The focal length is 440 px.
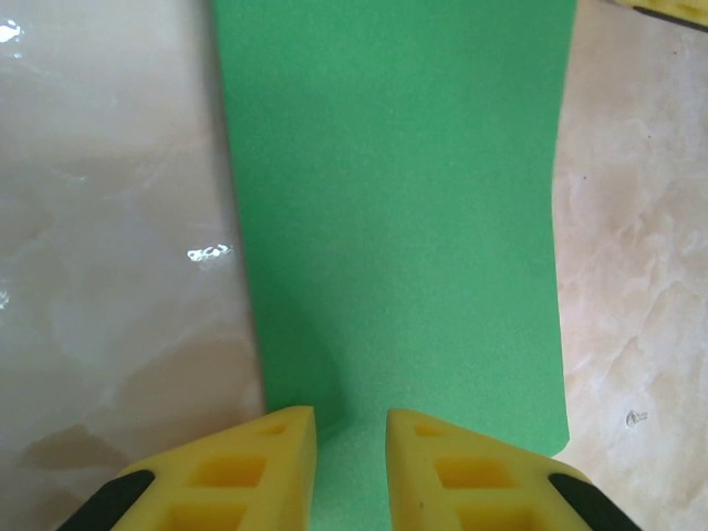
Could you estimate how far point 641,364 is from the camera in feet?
0.525

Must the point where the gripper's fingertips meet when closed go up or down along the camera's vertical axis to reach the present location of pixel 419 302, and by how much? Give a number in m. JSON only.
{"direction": "up", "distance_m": 0.026}

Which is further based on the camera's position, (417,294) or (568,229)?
(568,229)

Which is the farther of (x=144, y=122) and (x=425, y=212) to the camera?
(x=425, y=212)

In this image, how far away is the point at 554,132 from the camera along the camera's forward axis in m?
0.128

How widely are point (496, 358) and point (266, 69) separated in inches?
3.67

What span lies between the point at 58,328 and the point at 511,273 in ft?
0.351

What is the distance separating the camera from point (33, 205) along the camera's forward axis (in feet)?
0.226

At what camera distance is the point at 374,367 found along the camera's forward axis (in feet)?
0.333

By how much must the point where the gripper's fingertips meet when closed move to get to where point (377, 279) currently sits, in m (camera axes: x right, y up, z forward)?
(0.006, 0.032, 0.006)

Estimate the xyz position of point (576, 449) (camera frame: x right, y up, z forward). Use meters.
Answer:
(0.077, -0.060, 0.144)

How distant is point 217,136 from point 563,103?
4.12 inches

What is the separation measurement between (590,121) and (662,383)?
107 mm

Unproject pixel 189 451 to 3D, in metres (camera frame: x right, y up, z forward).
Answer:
(-0.026, -0.030, 0.070)

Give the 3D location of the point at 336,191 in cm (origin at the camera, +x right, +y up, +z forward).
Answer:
(-0.2, 1.7, 9.3)

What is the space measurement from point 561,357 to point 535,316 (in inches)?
0.78

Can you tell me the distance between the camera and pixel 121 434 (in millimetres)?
77

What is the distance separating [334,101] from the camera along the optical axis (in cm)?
9.2

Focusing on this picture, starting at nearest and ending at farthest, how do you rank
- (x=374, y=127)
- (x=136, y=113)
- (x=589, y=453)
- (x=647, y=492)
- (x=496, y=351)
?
(x=136, y=113) < (x=374, y=127) < (x=496, y=351) < (x=589, y=453) < (x=647, y=492)

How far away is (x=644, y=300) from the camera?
0.158m

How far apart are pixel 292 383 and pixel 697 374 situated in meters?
0.184

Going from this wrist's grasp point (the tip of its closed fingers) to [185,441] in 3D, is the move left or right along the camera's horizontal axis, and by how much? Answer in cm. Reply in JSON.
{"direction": "left", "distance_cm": 3.2}

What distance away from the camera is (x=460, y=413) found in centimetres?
11.6

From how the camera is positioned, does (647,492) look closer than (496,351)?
No

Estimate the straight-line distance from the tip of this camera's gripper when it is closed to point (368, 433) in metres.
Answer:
0.010

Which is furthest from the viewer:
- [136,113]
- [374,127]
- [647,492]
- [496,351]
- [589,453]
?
[647,492]

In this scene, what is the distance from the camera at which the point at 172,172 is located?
0.258 feet
